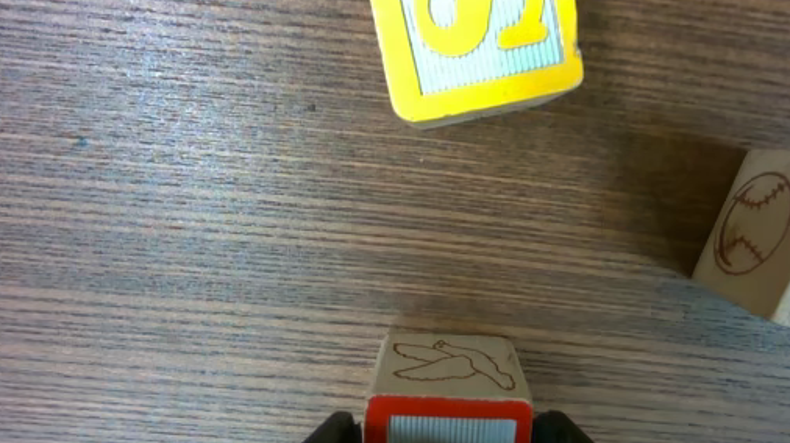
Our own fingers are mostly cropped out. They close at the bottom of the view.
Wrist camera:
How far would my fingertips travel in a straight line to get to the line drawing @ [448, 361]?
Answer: 1.5 cm from the fingertips.
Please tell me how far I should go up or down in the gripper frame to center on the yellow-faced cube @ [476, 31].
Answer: Move the gripper 6.9 cm up.
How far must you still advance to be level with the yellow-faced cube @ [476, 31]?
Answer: Approximately 1.4 cm.
